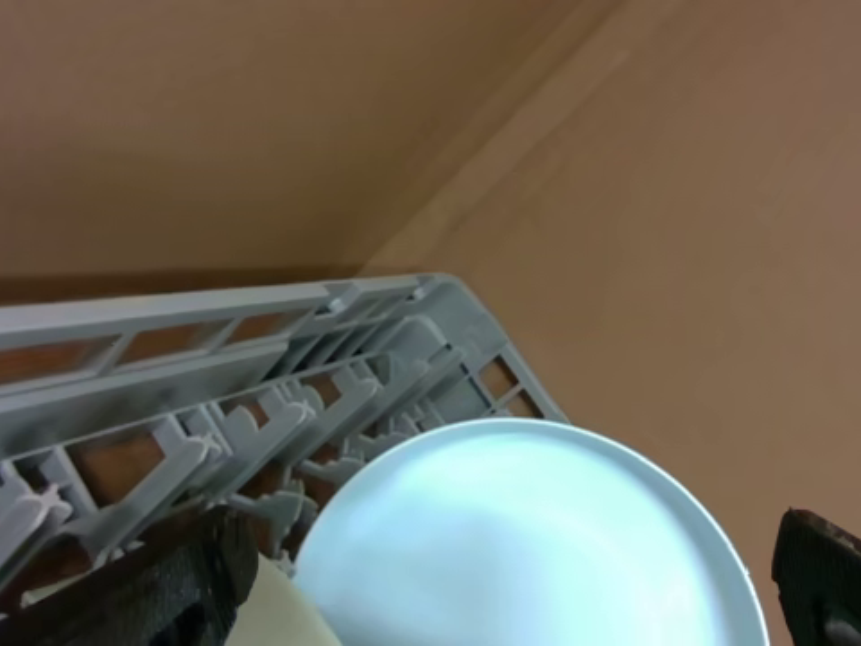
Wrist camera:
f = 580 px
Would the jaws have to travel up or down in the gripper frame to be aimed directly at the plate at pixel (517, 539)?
Down
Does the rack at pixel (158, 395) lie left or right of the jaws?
Left
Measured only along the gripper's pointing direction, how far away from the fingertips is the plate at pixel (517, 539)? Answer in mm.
Approximately 103 mm
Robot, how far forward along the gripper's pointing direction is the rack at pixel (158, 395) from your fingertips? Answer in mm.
Approximately 151 mm
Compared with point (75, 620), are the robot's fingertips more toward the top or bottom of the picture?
Top
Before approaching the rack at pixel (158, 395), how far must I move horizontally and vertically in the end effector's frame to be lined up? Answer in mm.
Left 160 mm and down 68 mm
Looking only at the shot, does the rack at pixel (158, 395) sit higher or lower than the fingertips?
Higher
